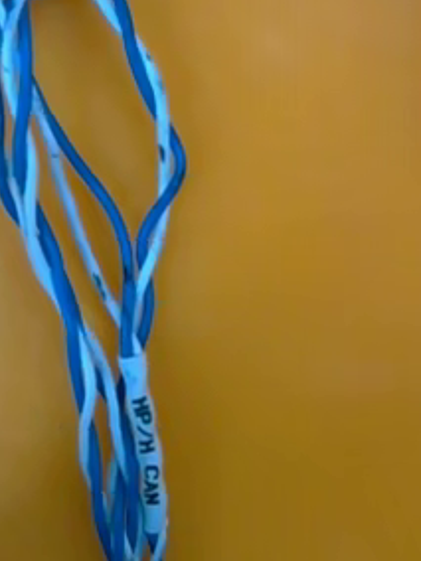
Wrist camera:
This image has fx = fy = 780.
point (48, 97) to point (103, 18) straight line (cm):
0.9
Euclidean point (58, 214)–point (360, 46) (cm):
3.4
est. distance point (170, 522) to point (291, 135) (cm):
4.6
